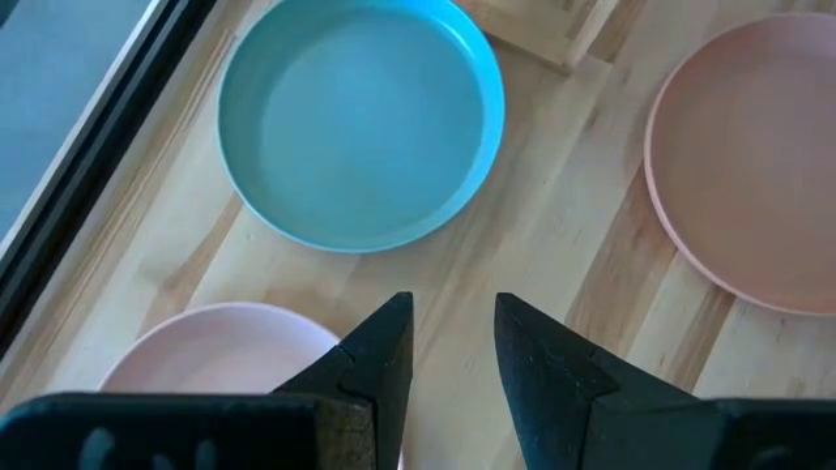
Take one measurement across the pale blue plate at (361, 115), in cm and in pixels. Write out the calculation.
Real span ≈ 18.6 cm
Edges: (218, 126), (502, 126)
Span in pixels = 502 - 218 = 284 px
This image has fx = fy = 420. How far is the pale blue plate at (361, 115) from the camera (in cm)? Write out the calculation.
Depth = focal length · real span / span in pixels = 420 · 18.6 / 284 = 27.5 cm
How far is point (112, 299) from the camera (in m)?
0.287
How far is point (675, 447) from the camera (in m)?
0.044
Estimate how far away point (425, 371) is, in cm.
27.1
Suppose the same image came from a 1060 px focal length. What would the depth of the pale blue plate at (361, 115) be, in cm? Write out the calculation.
Depth = focal length · real span / span in pixels = 1060 · 18.6 / 284 = 69.4 cm
